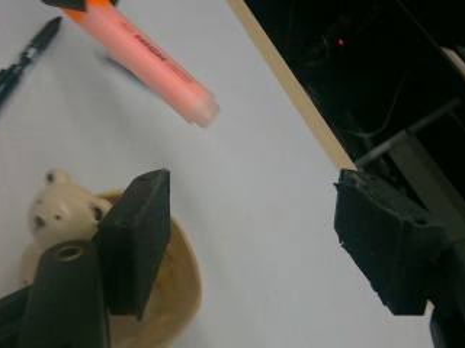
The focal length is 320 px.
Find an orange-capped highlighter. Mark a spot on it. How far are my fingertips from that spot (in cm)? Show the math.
Where the fingertips would meet: at (249, 192), depth: about 11.2 cm
Orange-capped highlighter: at (128, 44), depth: about 15.5 cm
Forward = object depth - fingertip depth = 15.5 - 11.2 = 4.3 cm
Right of the fingertips: about -5.6 cm
Down from the fingertips: about -7.0 cm
Straight-line distance = sqrt(forward^2 + right^2 + down^2) = sqrt(4.3^2 + (-5.6)^2 + (-7.0)^2) = 9.9 cm
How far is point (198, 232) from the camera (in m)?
0.262
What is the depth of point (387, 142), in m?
1.420
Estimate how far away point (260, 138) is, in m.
0.376
